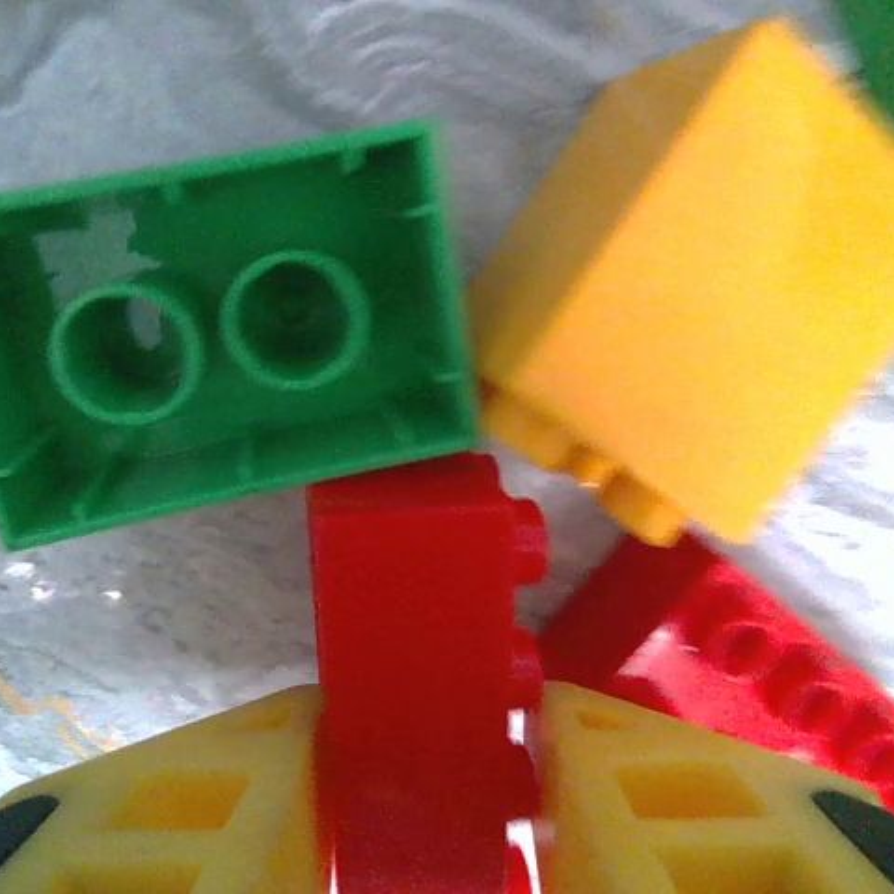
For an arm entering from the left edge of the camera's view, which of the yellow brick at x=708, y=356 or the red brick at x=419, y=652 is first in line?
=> the red brick
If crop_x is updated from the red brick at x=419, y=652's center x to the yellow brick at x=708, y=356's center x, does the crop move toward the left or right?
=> right
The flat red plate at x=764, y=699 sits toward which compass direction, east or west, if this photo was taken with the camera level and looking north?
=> east
